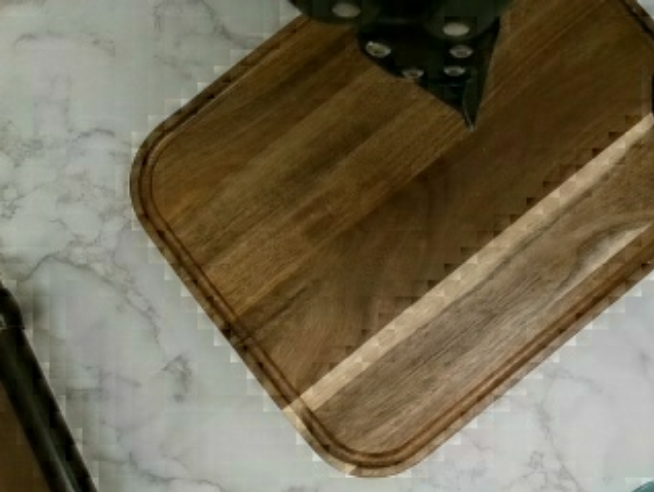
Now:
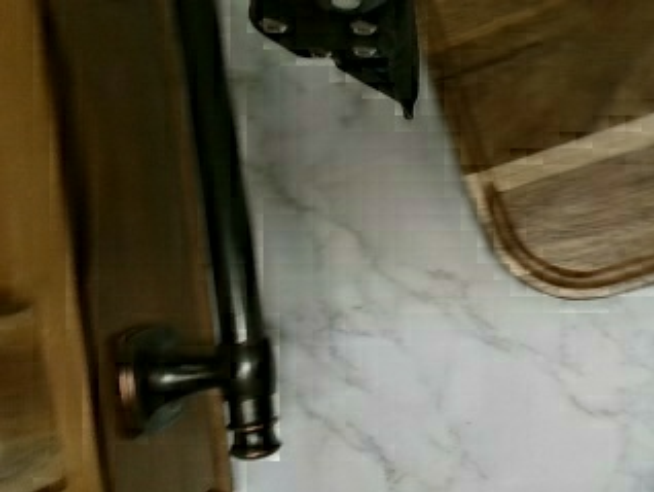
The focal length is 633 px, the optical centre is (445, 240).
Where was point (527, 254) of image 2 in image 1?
[350, 451]
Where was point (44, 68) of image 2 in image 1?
out of view
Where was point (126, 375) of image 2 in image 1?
out of view
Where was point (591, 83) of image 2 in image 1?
[351, 305]
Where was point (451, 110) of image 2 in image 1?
[255, 362]
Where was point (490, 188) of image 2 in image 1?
[305, 411]
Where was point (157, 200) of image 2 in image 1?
out of view
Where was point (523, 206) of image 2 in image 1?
[334, 416]
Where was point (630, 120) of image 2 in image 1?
[389, 321]
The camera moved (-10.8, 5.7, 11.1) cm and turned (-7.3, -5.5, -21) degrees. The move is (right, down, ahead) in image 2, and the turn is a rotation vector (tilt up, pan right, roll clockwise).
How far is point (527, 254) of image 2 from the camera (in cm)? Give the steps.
In image 1: (350, 451)
Lens distortion: small
Without the rotation = (350, 451) rotated by (7.3, 5.5, 21) degrees = (360, 329)
Parallax in x = 360 − 527 = -167 px
Pixels from centre = 360 − 445 = -85 px
Depth = (focal length × move right − pixels from centre × move ahead) ÷ parallax = (633 × (-10.8) − (-85) × 11.1) ÷ (-167) = (-6836.4 − (-943.5)) ÷ (-167) = -5892.9 ÷ (-167) = 35.3 cm
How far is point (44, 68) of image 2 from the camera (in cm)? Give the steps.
In image 1: out of view, so can't triangulate
Depth by eye ≈ 26.3 cm
